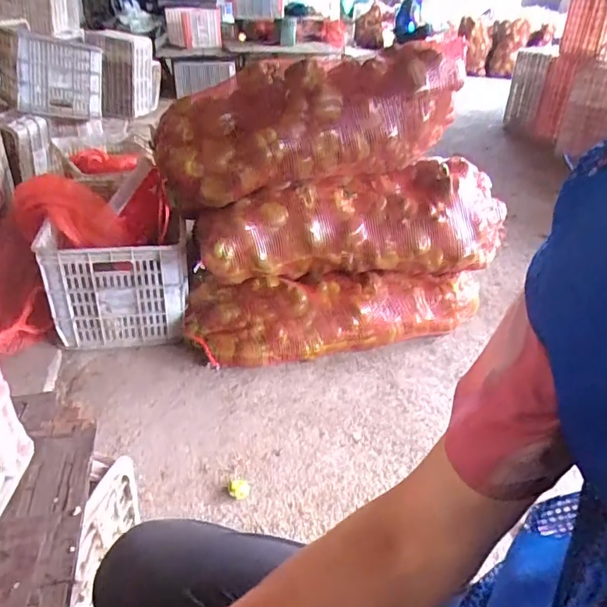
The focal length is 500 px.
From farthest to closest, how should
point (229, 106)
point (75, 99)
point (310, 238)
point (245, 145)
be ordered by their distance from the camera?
1. point (75, 99)
2. point (229, 106)
3. point (310, 238)
4. point (245, 145)

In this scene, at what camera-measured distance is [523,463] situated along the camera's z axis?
266 mm

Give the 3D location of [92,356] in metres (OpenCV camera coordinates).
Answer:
(-0.523, 0.130, 1.232)

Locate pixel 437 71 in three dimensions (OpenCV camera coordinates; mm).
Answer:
(316, -545, 1167)

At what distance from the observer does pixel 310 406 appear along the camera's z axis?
44.73 inches

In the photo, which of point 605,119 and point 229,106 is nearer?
point 229,106

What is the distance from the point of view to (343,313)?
122.1 centimetres

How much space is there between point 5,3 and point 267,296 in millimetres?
1850

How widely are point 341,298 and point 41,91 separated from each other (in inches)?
51.82

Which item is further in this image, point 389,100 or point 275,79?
point 275,79

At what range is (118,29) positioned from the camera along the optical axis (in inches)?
90.35

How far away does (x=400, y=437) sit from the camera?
41.69 inches

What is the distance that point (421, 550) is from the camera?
313 mm

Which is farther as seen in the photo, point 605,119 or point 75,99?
point 605,119

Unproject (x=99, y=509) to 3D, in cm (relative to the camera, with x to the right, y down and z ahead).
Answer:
(-23.9, 24.2, 58.1)

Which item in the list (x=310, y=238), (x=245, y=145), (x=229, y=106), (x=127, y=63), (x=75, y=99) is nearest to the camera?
(x=245, y=145)

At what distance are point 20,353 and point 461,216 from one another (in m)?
1.107

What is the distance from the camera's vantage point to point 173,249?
1153 millimetres

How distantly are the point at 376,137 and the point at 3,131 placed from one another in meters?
1.280

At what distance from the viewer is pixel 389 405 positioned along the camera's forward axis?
3.717 ft

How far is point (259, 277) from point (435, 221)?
44.9 centimetres

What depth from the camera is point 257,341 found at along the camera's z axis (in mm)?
1204

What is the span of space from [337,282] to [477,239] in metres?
0.367
